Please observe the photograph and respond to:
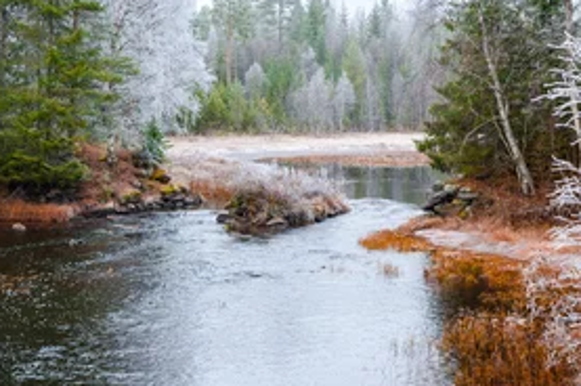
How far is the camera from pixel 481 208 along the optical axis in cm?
2234

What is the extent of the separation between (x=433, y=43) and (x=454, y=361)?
1769 cm

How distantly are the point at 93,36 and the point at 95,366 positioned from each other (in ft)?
60.1

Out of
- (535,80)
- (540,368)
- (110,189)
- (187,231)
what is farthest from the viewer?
(110,189)

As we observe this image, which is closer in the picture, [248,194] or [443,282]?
[443,282]

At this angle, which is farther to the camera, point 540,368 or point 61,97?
point 61,97

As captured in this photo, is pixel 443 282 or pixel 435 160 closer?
pixel 443 282

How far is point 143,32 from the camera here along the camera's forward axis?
2854cm

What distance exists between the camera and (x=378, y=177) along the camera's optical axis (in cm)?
4389

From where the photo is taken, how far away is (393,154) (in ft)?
197

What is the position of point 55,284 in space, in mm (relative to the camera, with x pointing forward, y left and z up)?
(15958, 5090, -1956)

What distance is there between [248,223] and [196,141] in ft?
123

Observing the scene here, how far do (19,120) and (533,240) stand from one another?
16982 millimetres

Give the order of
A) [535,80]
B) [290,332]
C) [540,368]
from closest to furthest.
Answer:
[540,368], [290,332], [535,80]

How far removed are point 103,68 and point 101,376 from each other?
692 inches

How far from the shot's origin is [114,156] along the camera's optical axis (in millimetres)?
29114

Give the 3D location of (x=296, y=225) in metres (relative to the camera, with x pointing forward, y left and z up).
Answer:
(25.16, -0.19, -1.06)

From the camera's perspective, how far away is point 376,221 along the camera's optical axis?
85.3 ft

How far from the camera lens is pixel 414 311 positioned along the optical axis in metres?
14.3

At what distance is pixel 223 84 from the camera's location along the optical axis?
245ft

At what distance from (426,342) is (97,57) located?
59.3 ft

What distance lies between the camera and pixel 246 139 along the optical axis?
216 ft

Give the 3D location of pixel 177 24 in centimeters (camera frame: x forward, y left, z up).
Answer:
(3099, 486, 724)
